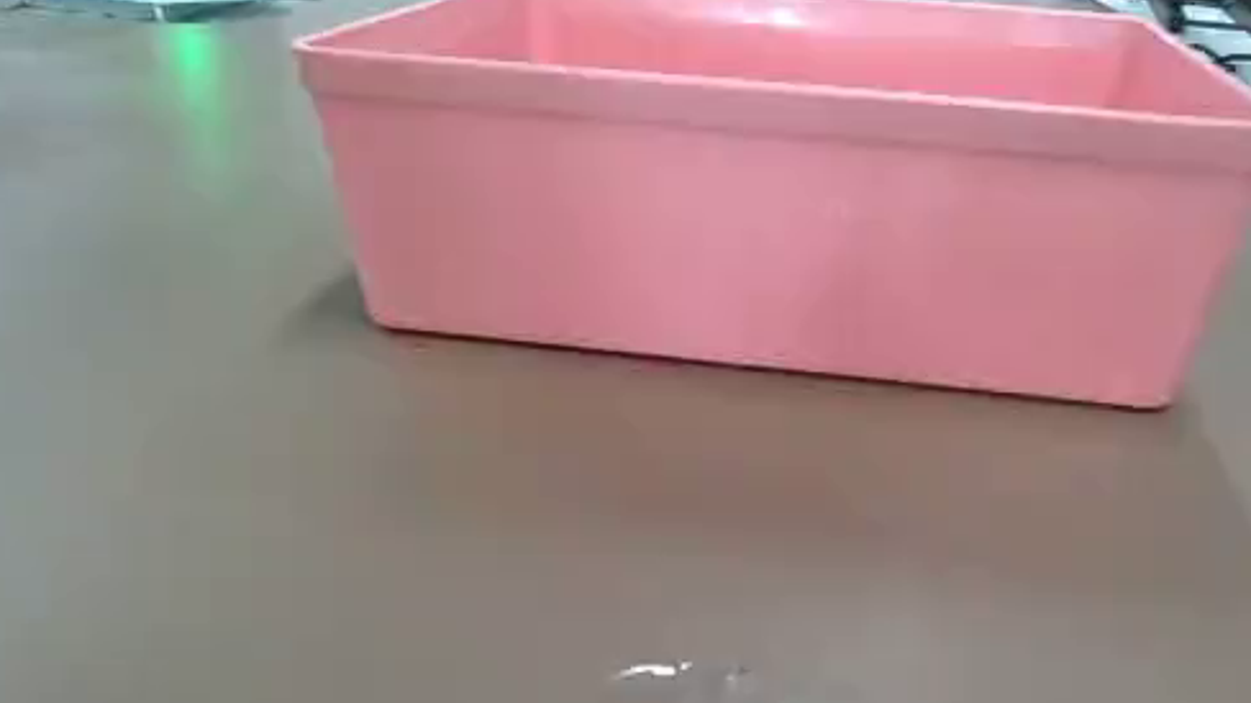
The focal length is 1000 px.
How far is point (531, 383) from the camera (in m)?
0.346
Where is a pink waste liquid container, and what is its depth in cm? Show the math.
Position in the image: (783, 186)
Endpoints: (323, 128), (1246, 223)
Apparent size = √((1246 − 323)² + (223 − 128)²) = 928 px
Physical size ≈ 29.9 cm
Depth = focal length × physical size / apparent size = 1000 × 29.9 / 928 = 32.2 cm
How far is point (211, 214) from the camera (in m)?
0.476
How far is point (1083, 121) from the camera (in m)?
0.294
